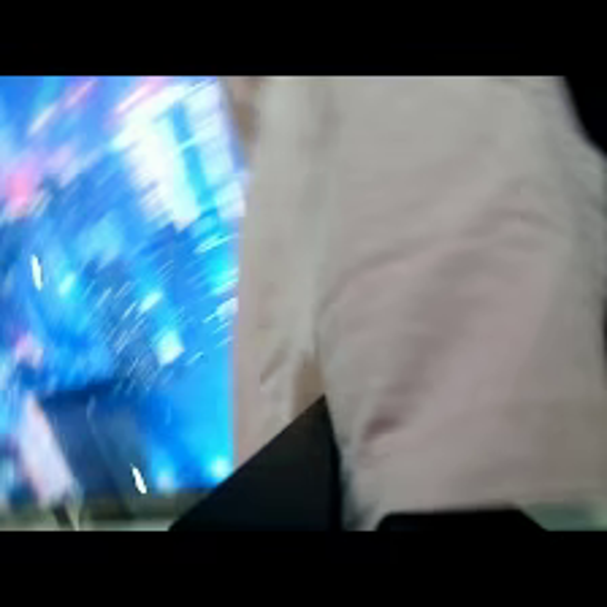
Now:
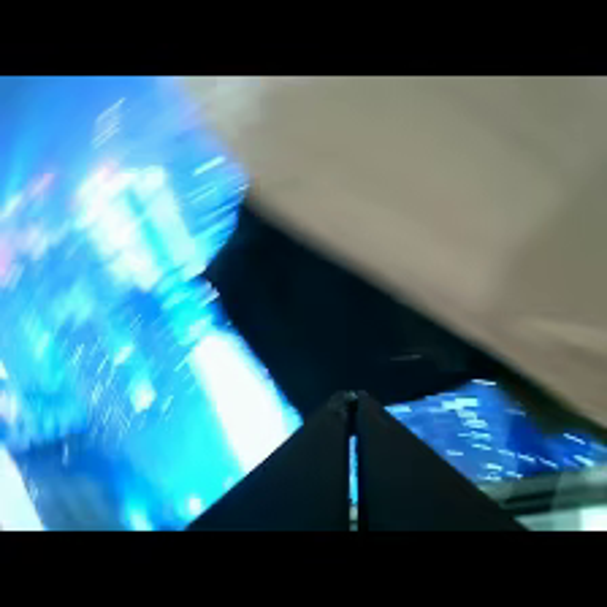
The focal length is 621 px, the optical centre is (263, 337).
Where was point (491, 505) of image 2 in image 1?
on the gripper
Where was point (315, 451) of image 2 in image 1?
on the gripper
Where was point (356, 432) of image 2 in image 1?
on the gripper
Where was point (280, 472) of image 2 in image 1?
on the gripper
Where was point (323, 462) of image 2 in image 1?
on the gripper
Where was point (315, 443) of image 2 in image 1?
on the gripper
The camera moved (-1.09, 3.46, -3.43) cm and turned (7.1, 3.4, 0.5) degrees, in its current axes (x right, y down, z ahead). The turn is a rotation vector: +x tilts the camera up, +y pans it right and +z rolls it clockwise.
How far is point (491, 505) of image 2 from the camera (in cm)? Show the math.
In image 1: it moves with the camera, so can't triangulate
Depth by eye: about 10.5 cm
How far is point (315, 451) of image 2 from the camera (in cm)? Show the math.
In image 1: it moves with the camera, so can't triangulate
Depth by eye: about 12.6 cm
